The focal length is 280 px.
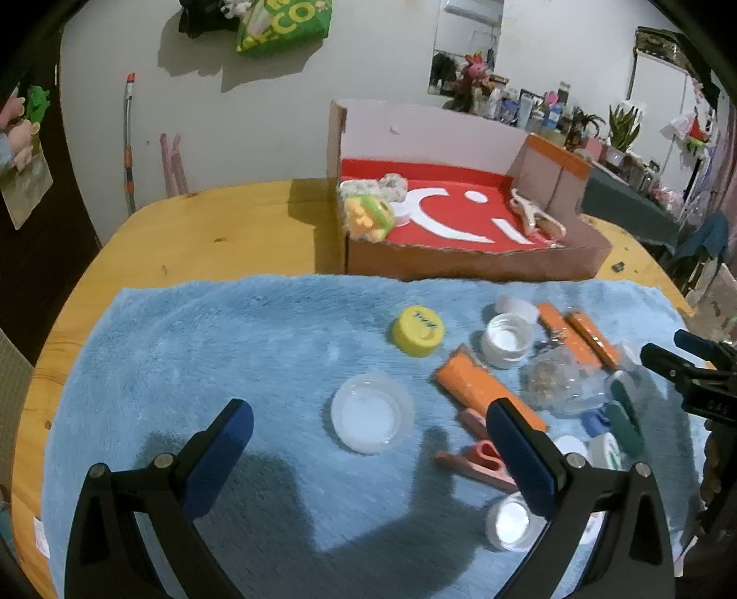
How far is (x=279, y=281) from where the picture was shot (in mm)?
176

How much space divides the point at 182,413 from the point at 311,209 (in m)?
0.226

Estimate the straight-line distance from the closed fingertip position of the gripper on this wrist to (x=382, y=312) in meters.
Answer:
0.057

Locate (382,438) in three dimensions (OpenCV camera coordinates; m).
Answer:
(0.006, 0.057, 0.126)

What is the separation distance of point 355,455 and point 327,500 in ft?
0.084

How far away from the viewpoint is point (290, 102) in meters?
0.790

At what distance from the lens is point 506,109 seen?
75.8 cm

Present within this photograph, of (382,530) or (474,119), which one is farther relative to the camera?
(474,119)

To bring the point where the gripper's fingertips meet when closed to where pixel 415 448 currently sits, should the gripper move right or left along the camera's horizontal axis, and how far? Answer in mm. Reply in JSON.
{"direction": "right", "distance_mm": 23}

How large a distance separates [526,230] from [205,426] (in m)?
0.339

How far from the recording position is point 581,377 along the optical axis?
0.134 m

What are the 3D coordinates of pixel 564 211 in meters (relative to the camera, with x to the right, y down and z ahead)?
(0.234, -0.129, 0.261)

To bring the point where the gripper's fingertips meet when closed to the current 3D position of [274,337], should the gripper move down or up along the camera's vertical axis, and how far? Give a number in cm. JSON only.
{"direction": "up", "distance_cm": 2.4}

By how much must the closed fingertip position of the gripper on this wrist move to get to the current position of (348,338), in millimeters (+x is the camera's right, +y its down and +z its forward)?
(-12, -23, 35)

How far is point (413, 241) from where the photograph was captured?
0.232 meters

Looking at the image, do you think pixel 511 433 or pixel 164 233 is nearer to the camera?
pixel 511 433

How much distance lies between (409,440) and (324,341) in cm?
7.4

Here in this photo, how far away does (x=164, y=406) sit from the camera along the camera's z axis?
0.125m

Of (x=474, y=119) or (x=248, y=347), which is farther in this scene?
(x=474, y=119)

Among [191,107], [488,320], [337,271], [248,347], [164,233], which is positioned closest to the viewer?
[248,347]

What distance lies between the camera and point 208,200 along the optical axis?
11.51 inches

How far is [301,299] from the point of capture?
172mm

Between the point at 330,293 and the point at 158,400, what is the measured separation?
0.127m

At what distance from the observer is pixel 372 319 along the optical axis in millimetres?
171

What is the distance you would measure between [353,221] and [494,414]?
16.4cm

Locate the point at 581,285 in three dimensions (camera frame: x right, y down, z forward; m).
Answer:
(0.203, -0.031, 0.213)

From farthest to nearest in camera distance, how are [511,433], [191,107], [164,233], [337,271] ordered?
[191,107]
[164,233]
[337,271]
[511,433]
